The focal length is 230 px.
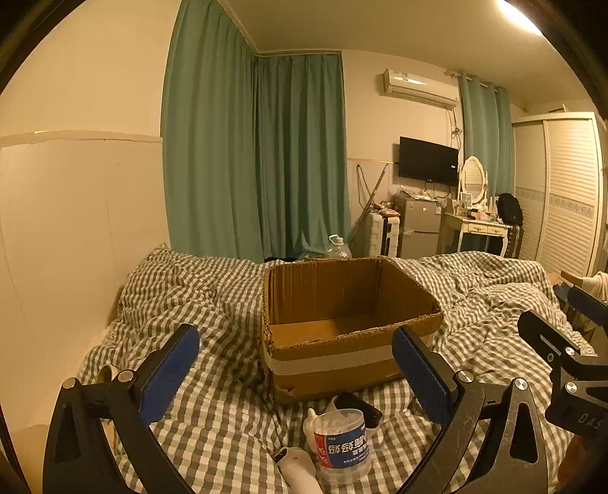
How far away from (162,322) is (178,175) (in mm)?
925

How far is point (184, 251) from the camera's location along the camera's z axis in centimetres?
116.6

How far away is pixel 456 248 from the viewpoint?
6.520ft

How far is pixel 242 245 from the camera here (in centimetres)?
196.6

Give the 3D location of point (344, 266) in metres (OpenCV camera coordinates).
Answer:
(0.108, 0.014, 0.504)

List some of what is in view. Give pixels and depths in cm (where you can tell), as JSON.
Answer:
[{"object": "dressing table", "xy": [474, 224], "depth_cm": 178.9}, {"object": "small fridge", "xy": [418, 224], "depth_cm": 196.1}, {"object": "wardrobe", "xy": [562, 198]}, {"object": "white wall panel", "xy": [76, 227]}, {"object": "water jug", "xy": [336, 247]}]

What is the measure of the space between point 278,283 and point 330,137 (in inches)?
84.78

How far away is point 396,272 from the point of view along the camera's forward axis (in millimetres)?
453

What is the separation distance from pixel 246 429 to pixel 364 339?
0.197 meters

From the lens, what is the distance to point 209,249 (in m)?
1.430

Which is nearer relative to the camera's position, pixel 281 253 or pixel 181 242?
pixel 181 242

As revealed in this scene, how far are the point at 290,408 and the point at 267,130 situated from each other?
99.19 inches

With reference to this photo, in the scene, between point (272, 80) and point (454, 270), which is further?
point (272, 80)

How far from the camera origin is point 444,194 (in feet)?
7.043

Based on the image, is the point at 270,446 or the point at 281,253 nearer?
the point at 270,446

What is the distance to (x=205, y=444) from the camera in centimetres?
18.3

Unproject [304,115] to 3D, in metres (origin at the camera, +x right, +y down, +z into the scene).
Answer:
(0.100, -1.512, 2.108)

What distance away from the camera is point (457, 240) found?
6.409ft
